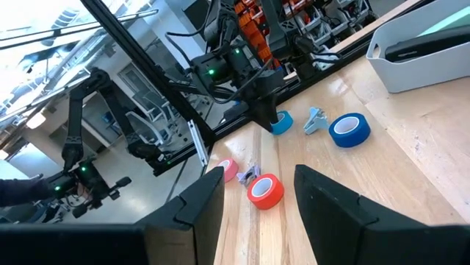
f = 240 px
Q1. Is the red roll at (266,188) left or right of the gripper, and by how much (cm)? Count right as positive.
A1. 4.4

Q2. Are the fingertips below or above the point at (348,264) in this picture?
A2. Above.

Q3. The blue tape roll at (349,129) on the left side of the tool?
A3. No.

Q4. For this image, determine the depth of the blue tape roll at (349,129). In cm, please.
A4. 40.3

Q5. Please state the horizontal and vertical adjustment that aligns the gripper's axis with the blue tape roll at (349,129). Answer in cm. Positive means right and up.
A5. 18.2, -7.8

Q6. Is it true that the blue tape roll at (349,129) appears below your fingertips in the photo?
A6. No.

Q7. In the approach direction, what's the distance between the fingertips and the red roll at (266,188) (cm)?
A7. 26.9

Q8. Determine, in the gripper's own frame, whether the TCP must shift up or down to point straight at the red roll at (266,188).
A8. down

